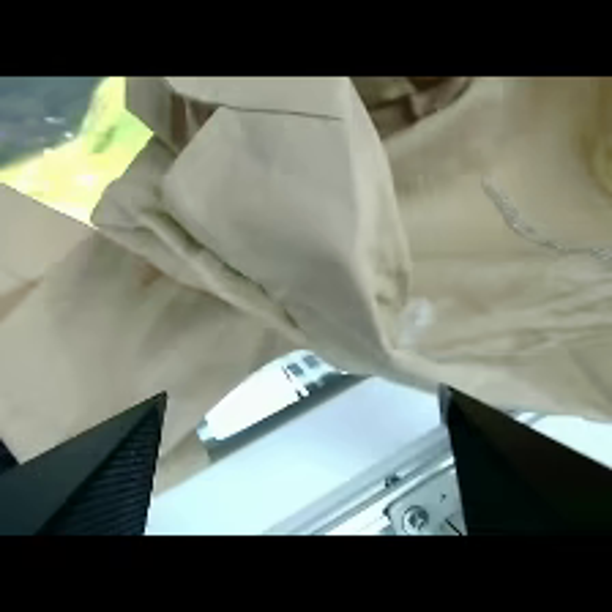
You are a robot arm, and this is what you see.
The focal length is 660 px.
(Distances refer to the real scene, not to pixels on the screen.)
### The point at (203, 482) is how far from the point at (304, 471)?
63 millimeters.

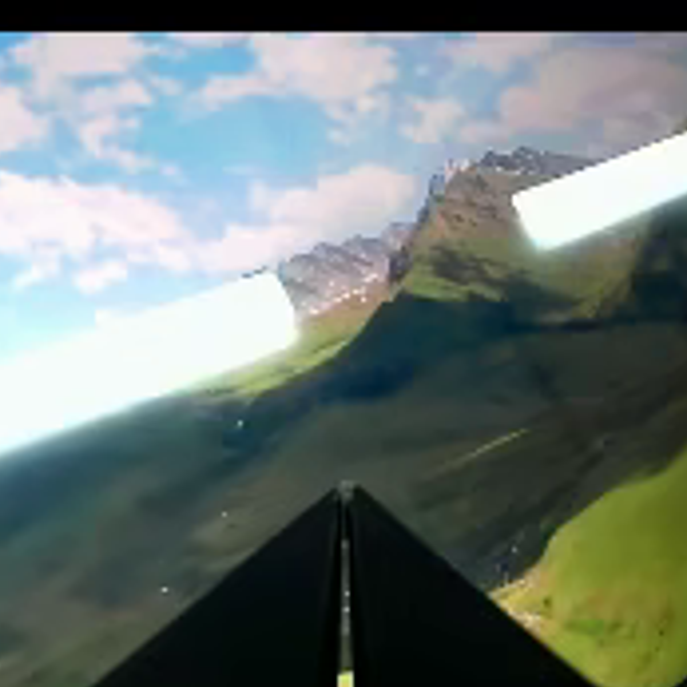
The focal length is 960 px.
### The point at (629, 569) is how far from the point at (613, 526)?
30 millimeters.

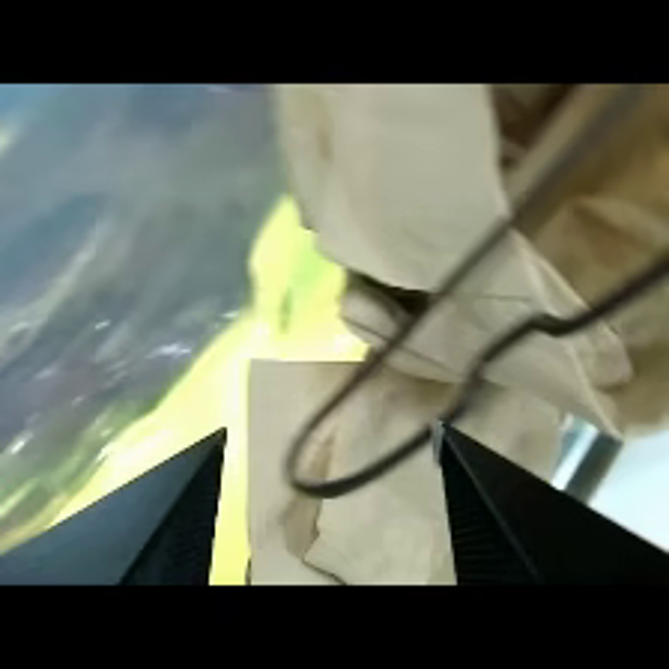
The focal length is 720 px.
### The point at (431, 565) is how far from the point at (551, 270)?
144 millimeters.

